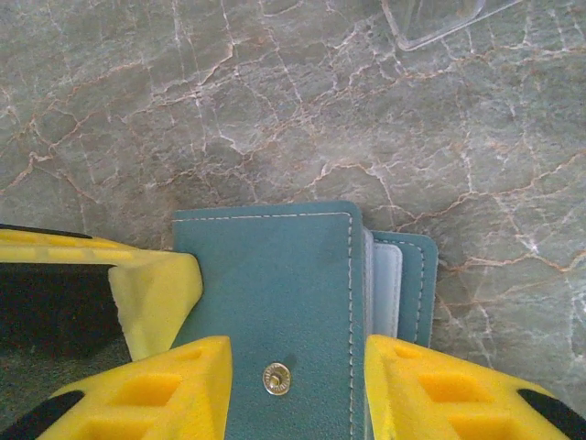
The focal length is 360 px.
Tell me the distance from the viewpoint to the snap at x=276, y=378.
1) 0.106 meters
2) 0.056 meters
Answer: 1)
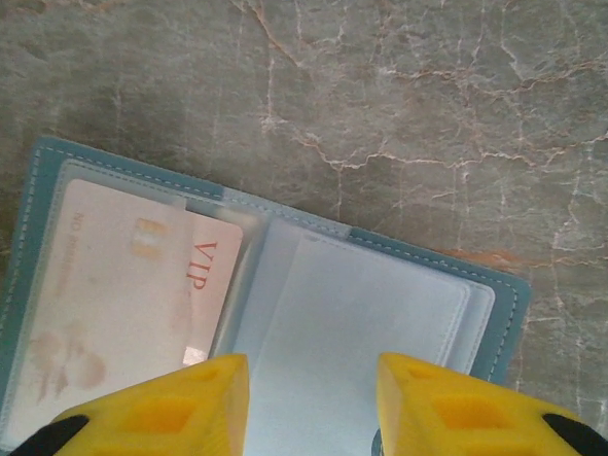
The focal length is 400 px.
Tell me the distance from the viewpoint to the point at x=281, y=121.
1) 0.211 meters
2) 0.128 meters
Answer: 2)
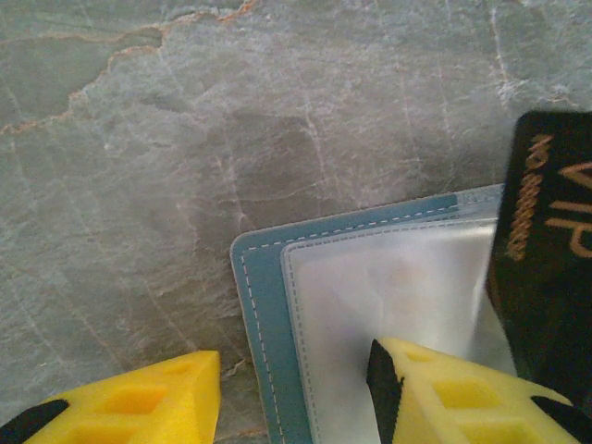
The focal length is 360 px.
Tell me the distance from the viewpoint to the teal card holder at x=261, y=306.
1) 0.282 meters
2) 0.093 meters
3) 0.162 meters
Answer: 2)
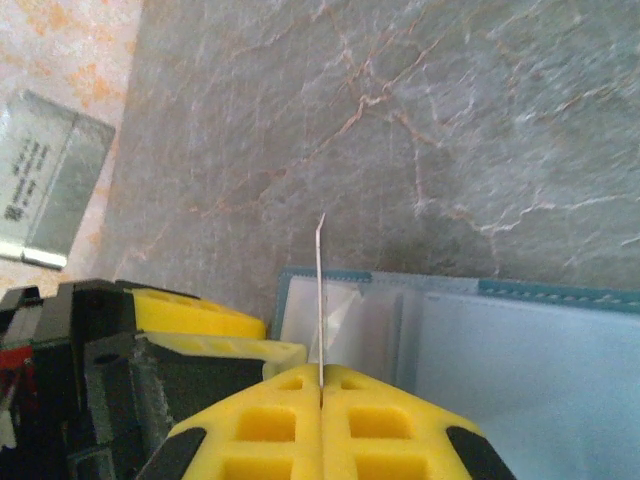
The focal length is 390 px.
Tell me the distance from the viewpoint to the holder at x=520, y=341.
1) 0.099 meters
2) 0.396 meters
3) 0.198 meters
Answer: 1)
